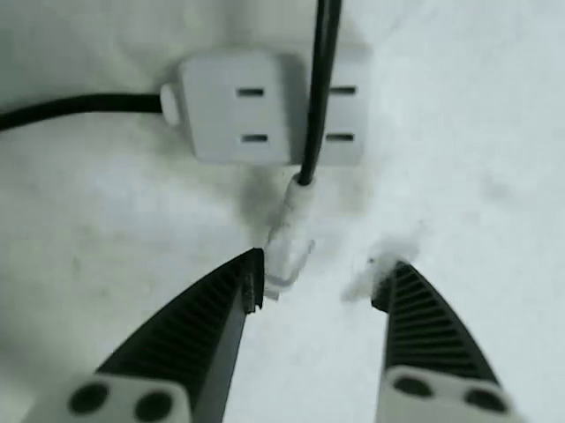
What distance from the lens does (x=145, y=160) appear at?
12.8 cm

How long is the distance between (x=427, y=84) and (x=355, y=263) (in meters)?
0.065

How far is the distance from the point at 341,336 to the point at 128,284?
0.087 metres

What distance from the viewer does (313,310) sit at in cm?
15.7

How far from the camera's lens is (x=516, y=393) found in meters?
0.177

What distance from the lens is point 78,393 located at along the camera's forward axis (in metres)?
0.071

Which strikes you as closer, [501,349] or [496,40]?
[496,40]

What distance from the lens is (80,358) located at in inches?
6.91

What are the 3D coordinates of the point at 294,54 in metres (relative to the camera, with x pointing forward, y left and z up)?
(0.094, -0.001, 0.037)

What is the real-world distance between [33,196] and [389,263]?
12.6cm

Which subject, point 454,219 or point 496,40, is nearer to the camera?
point 496,40

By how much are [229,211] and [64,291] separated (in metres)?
0.078

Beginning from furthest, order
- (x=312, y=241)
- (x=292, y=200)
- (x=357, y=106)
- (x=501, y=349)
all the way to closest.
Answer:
(x=501, y=349) > (x=312, y=241) > (x=292, y=200) > (x=357, y=106)

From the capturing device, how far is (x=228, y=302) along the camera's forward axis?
0.349 ft

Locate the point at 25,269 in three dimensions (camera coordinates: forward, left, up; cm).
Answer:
(15.2, 10.1, -2.2)

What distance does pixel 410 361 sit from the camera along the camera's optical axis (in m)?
0.085

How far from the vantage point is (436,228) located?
0.447ft

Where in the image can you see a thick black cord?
[132, 103]
